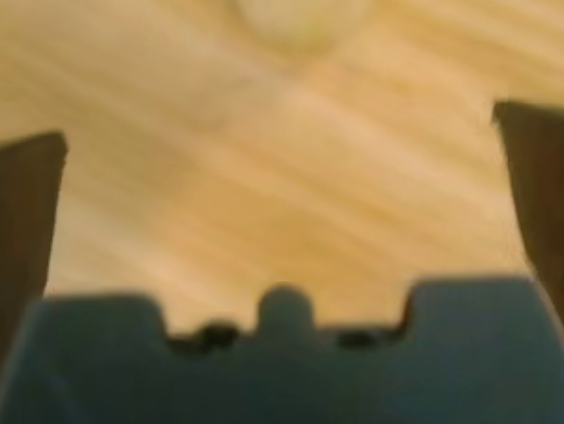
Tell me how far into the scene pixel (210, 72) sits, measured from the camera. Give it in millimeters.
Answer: Approximately 249 mm
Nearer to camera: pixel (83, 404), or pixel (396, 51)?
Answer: Pixel (83, 404)
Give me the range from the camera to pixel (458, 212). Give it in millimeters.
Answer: Approximately 242 mm
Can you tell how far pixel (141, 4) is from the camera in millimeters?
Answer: Approximately 251 mm
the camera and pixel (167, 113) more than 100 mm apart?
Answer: Yes
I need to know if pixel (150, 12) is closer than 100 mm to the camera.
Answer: No
